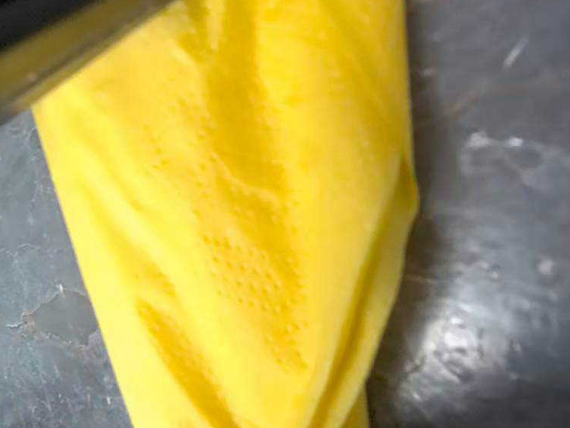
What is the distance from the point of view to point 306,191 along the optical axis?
76mm

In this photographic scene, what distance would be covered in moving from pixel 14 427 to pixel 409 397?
0.213 metres

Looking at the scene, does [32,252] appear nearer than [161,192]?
No

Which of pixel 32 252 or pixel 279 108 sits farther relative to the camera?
pixel 32 252

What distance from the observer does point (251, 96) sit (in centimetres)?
7.7

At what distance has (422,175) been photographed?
0.219 feet

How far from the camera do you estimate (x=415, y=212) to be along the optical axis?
0.068 metres

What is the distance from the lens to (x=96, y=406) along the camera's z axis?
0.155 meters

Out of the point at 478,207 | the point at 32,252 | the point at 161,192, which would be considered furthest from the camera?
the point at 32,252

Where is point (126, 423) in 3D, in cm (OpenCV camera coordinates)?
(-4.5, 5.5, 14.2)

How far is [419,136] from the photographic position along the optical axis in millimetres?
66

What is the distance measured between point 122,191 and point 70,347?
8.4cm

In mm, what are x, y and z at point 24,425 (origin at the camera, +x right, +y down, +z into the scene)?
(-110, 83, 211)

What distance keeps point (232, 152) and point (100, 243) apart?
40mm

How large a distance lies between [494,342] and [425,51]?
0.114 feet

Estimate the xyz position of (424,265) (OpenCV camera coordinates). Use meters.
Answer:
(0.019, 0.007, 0.069)

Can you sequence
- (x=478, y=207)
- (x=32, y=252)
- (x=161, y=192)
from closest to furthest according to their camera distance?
(x=478, y=207)
(x=161, y=192)
(x=32, y=252)

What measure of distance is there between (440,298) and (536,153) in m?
0.022

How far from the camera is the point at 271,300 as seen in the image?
3.27 inches

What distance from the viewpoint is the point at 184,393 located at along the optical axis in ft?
0.320

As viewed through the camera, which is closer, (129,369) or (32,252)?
(129,369)

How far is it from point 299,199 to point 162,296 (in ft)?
0.127

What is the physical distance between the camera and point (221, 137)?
0.081m
